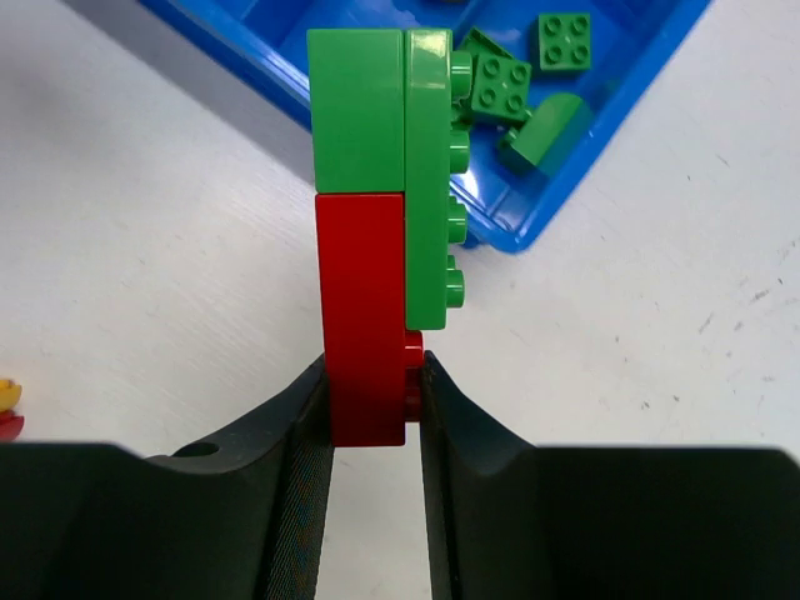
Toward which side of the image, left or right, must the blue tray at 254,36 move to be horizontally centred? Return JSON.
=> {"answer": "right"}
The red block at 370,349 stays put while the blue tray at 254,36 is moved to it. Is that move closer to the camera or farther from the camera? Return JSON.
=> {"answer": "closer"}
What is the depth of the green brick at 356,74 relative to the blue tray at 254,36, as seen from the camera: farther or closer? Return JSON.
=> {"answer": "closer"}
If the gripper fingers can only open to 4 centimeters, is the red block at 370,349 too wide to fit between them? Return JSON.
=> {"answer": false}
